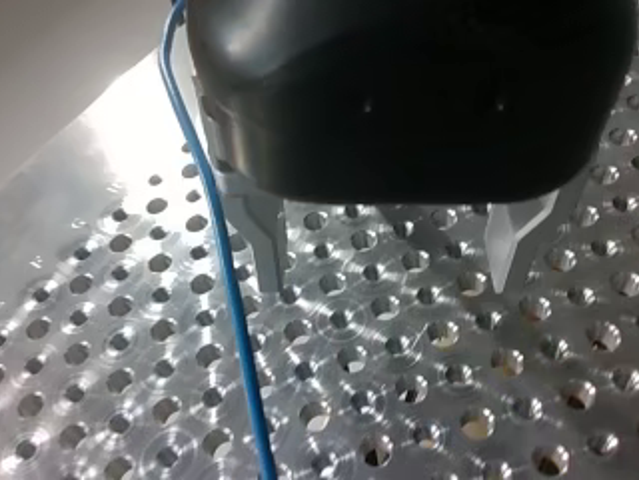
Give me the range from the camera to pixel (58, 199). Close to 24.7 centimetres.
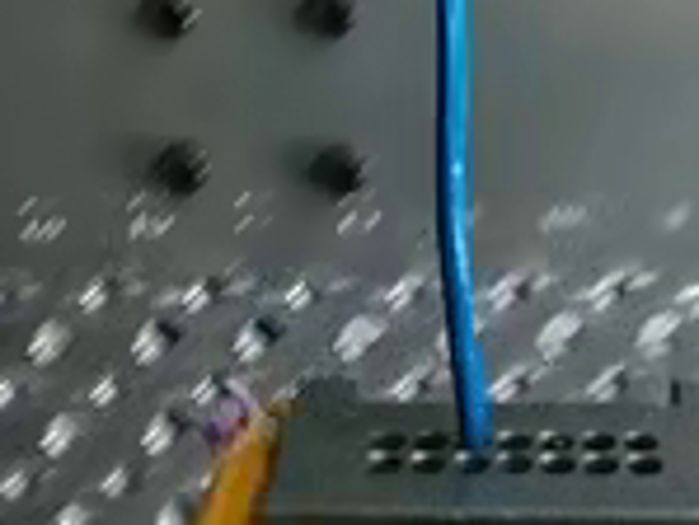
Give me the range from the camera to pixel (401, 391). Close to 28.3 centimetres.
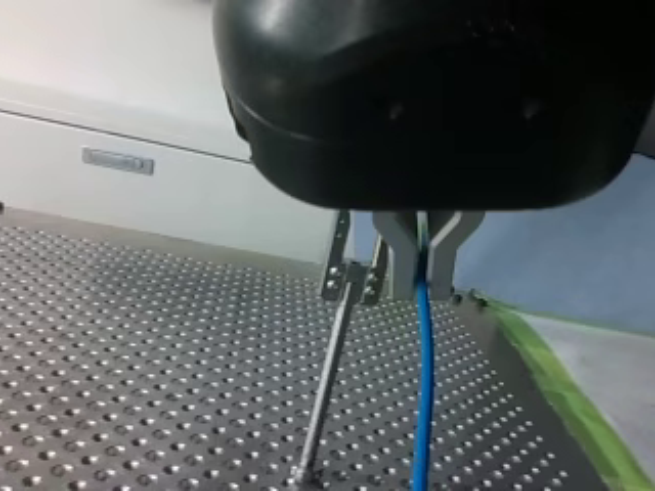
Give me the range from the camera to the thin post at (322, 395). Close to 32.5 centimetres.
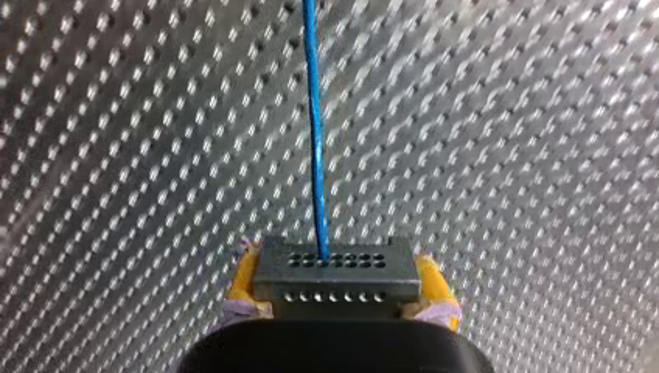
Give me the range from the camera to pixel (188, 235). Close to 34.5 centimetres.
